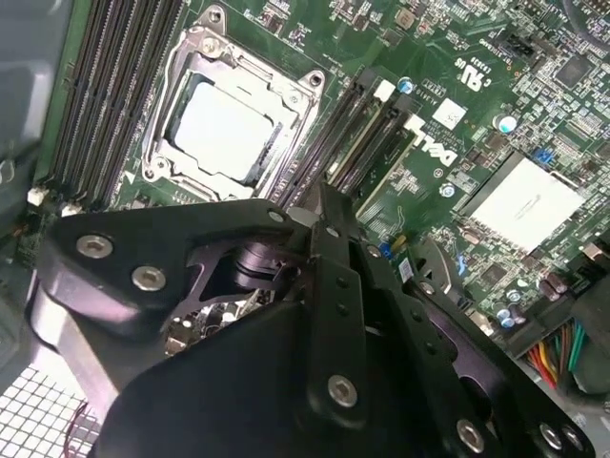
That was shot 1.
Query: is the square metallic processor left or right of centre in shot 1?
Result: right
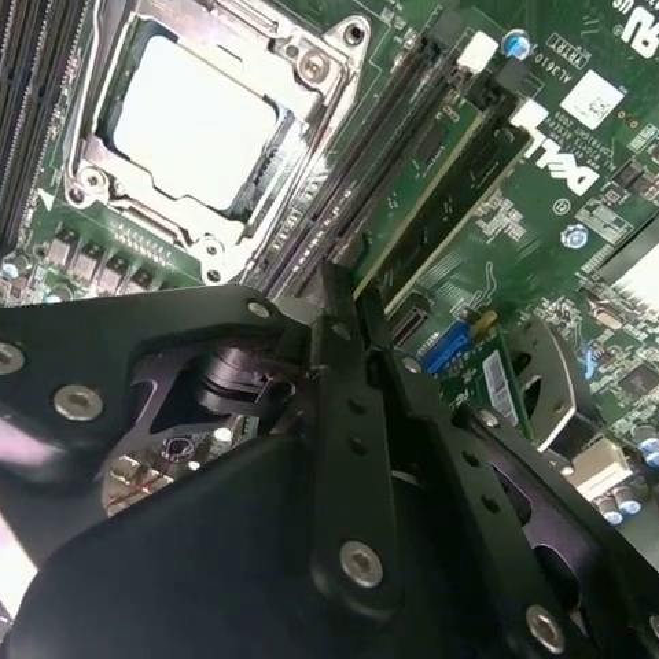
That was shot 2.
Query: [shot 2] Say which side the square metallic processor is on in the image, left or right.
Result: left
